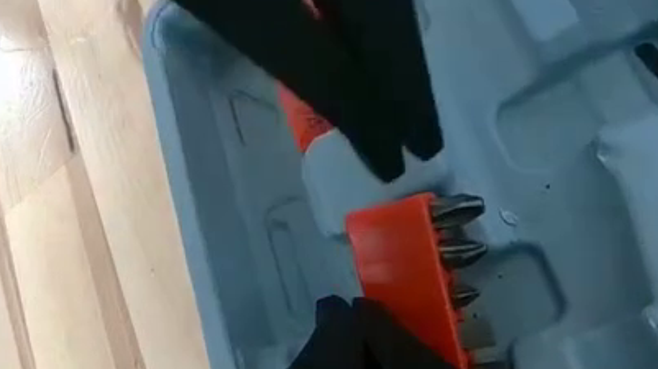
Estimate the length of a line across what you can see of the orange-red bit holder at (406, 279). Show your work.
Physical span ≈ 1.4 cm
Edges: (373, 299), (451, 281)
Apparent span = √((451 − 373)² + (299 − 281)²) = 80 px
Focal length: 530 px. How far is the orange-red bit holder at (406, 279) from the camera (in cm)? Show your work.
Distance = focal length × physical span / apparent span = 530 × 1.4 / 80 = 9.3 cm
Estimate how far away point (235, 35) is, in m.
0.062
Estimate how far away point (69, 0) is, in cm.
18.6
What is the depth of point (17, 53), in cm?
19.3
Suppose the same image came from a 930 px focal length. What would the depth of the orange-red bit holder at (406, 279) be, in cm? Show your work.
Distance = focal length × physical span / apparent span = 930 × 1.4 / 80 = 16.3 cm
